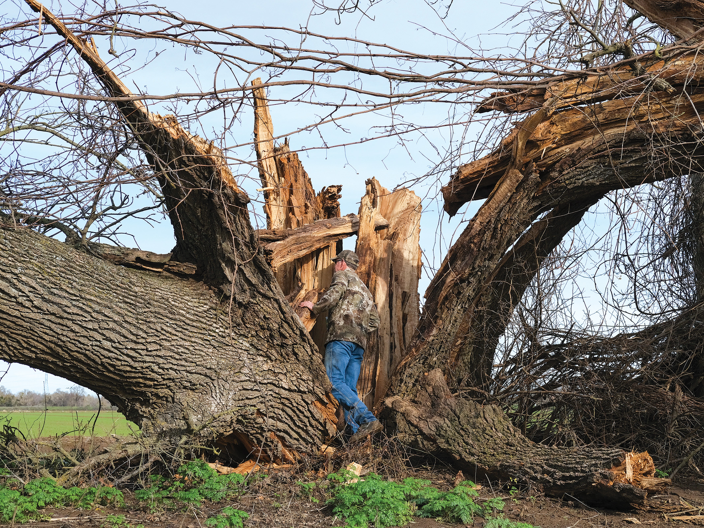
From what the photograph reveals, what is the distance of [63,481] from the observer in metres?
5.19

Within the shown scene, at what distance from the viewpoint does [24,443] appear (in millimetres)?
5614

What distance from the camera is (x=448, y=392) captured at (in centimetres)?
679

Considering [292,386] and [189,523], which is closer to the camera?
[189,523]

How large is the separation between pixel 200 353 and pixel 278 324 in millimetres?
879

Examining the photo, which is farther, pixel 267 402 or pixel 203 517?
pixel 267 402

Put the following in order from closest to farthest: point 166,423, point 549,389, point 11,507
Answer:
1. point 11,507
2. point 166,423
3. point 549,389

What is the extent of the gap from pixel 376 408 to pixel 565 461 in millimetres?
2383

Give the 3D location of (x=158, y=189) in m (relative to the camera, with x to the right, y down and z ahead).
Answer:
(-1.84, -0.71, 5.60)

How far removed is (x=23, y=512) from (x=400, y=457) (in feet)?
11.8

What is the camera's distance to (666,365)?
697 centimetres

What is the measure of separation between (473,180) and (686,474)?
4.25m

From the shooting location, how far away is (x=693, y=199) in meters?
7.49

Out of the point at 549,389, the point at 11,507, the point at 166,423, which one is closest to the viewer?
the point at 11,507

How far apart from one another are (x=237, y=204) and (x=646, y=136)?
4.09 meters

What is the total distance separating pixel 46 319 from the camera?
498 cm

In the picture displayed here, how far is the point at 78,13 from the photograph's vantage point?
16.5 feet

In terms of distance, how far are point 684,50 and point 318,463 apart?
18.2 feet

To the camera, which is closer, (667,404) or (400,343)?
(667,404)

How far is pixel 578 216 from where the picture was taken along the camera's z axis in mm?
7081

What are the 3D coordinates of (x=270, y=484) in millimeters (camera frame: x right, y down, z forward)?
(-820, 2221, 5905)

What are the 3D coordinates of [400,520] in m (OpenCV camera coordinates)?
(0.40, 2.13, 4.85)

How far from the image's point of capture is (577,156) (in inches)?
251
